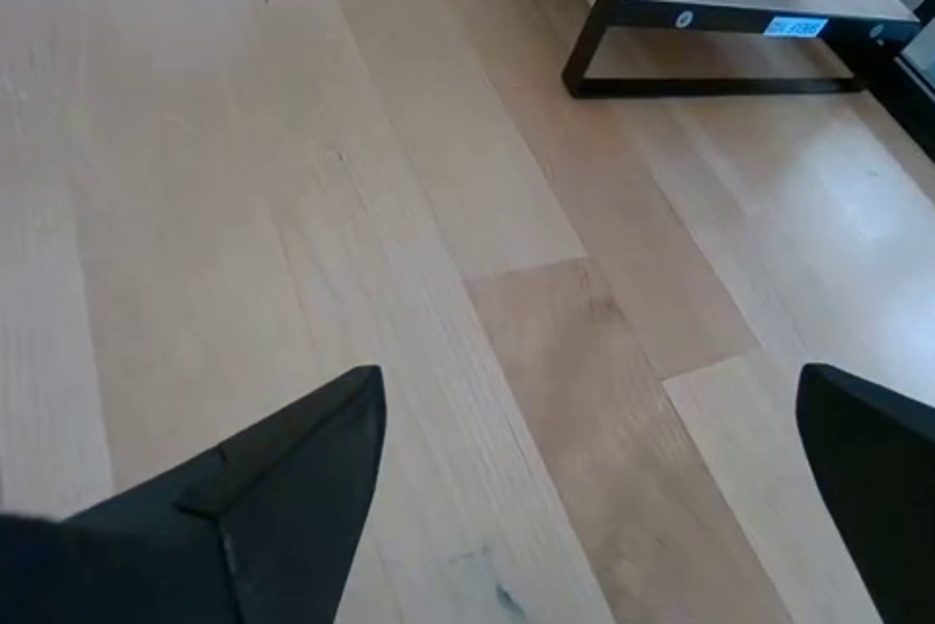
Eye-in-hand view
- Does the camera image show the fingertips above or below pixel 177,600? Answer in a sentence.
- In the camera image, the fingertips are above pixel 177,600.
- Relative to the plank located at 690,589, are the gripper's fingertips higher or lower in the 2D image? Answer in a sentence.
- In the 2D image, the gripper's fingertips appear higher than the plank located at 690,589.
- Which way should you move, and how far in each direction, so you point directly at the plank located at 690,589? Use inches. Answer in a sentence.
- The offset is 1.2 in right and 2.8 in down.
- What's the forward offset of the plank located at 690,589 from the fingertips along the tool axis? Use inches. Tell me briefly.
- 1.1 in from the fingertips.
